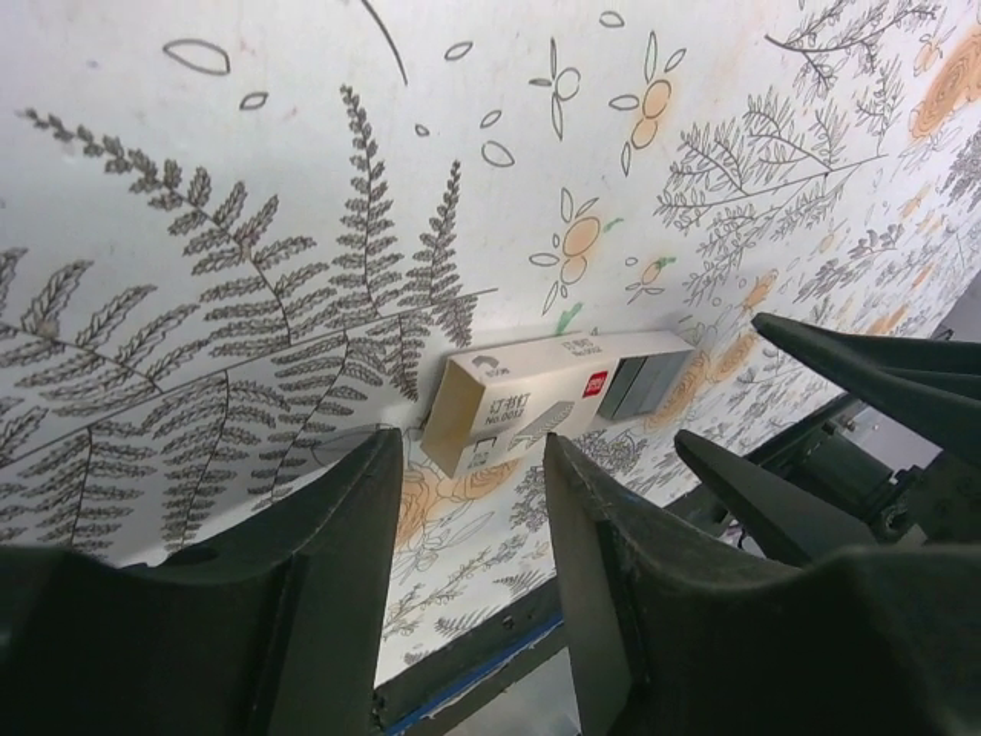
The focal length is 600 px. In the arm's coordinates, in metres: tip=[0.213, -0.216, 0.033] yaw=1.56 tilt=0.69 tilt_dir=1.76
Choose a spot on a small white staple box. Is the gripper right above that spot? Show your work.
Small white staple box: pixel (529, 391)
Going straight down, the gripper lands at: (467, 441)
Gap right in the picture ~ 0.018 m
Gap up in the picture ~ 0.007 m
Picture right, in the arm's axes = (cos(yaw), sin(yaw)) = (cos(1.56), sin(1.56)) = (0.011, 1.000)
Picture up, in the arm's axes = (-sin(yaw), cos(yaw)) = (-1.000, 0.011)
Move = gap right * picture right + gap up * picture up = 0.018 * (0.011, 1.000) + 0.007 * (-1.000, 0.011) = (-0.007, 0.018) m
New position = tip + move = (0.213, -0.216) + (-0.007, 0.018) = (0.206, -0.198) m
Distance to move = sqrt((-0.007)**2 + 0.018**2) = 0.019 m
Lined up (within 0.02 m)? 0.019 < 0.02, so yes
